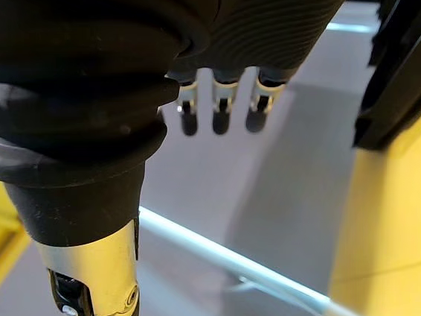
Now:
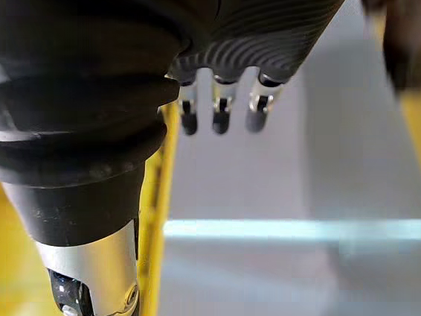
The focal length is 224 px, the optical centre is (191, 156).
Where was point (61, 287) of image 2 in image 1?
on the gripper
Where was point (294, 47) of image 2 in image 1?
on the gripper
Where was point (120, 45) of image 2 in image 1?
on the gripper
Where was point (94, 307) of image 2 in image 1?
on the gripper
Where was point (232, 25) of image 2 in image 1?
on the gripper
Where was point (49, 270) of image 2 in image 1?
on the gripper
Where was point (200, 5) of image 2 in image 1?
on the gripper
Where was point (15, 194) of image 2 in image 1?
on the gripper
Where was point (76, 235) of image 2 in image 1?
on the gripper
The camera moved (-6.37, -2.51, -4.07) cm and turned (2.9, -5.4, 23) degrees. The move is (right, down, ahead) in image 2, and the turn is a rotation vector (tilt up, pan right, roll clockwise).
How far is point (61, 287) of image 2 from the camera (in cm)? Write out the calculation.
In image 1: it moves with the camera, so can't triangulate
Depth ≈ 8.2 cm
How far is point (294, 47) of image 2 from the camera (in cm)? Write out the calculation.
In image 1: it moves with the camera, so can't triangulate
Depth ≈ 9.0 cm
